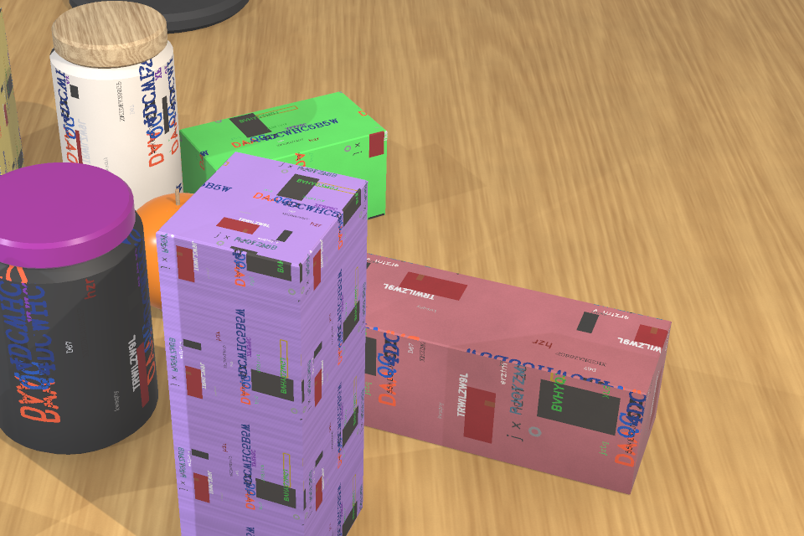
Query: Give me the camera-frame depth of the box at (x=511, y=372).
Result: 72.7 cm.
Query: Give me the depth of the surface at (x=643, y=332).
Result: 74.7 cm.
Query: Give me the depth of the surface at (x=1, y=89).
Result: 91.5 cm.
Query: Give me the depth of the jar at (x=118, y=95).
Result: 83.8 cm.
